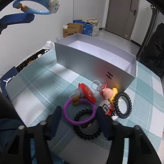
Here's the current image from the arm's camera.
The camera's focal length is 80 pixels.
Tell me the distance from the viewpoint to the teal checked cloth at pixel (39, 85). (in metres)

About 0.153 metres.

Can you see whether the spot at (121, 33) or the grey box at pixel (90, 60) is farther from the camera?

The spot at (121, 33).

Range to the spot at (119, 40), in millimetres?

About 1578 millimetres.

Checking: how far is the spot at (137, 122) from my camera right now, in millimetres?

About 114 millimetres.

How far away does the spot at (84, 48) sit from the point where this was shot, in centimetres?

About 23.4 centimetres.

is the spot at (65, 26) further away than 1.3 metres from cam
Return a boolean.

False

